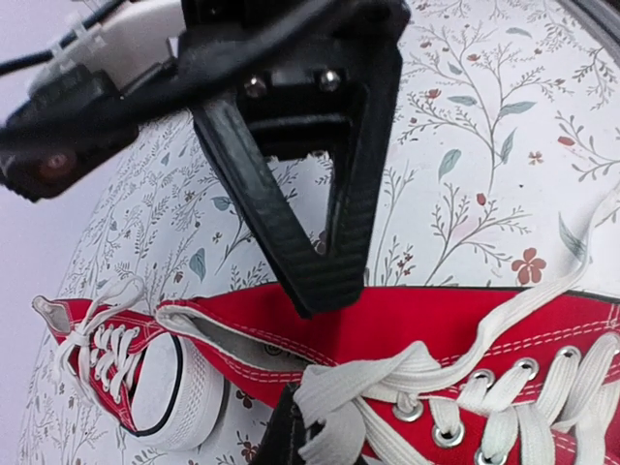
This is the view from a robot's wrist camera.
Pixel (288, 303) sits 14.5 cm from the camera.
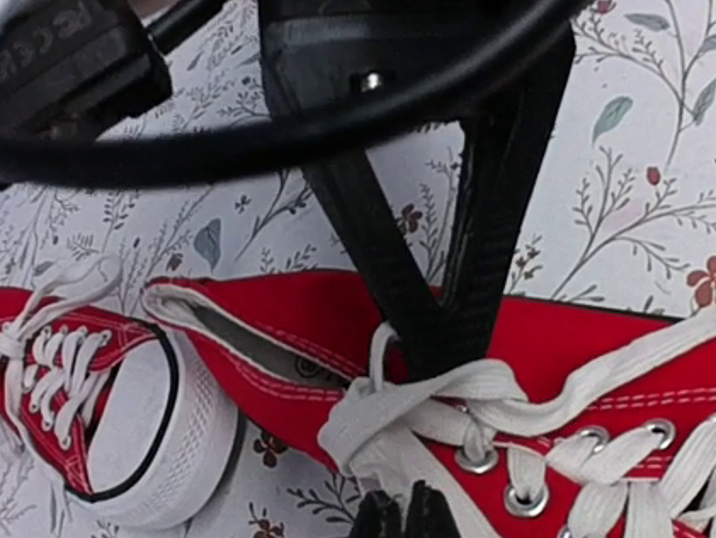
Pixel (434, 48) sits 10.5 cm from the camera.
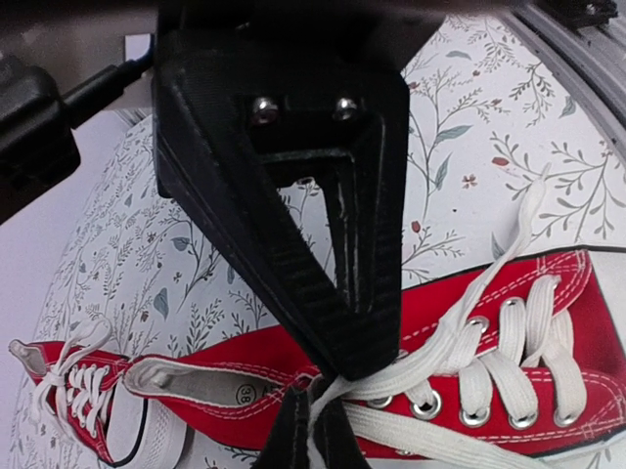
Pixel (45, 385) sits 18.1 cm from the camera.
